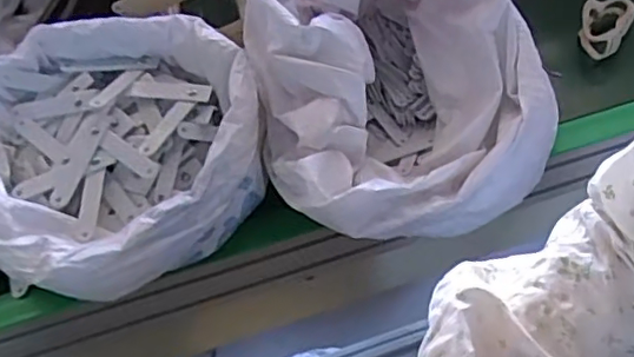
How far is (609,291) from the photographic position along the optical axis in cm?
33.9

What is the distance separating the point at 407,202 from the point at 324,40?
19.3 centimetres

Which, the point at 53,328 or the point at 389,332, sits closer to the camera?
the point at 53,328

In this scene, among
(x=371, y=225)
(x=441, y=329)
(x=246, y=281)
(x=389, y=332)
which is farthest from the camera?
(x=389, y=332)

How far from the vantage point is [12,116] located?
75.2cm

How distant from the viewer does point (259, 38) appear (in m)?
0.72

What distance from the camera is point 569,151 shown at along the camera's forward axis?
71.5cm

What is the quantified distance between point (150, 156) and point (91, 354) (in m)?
0.28

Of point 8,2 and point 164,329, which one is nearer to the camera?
point 164,329

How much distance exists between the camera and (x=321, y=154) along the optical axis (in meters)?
0.65

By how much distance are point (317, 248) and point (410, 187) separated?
17.1 cm

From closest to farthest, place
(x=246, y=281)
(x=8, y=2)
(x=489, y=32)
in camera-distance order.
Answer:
(x=489, y=32) → (x=246, y=281) → (x=8, y=2)

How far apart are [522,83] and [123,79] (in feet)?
1.37

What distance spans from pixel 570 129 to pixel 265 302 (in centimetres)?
42.2

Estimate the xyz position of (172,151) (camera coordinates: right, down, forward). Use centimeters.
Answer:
(-14.1, -2.9, 70.6)

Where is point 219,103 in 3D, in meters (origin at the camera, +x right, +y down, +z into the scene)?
(-0.099, -0.081, 0.725)

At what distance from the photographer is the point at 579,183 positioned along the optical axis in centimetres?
75.4

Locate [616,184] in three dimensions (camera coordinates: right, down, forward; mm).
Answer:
(165, 4, 344)

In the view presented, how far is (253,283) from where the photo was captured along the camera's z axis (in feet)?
2.56

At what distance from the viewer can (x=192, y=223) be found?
64.9 cm

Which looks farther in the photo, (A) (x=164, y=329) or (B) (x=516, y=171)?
(A) (x=164, y=329)

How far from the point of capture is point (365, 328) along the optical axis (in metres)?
1.48

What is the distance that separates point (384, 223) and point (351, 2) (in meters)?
0.30
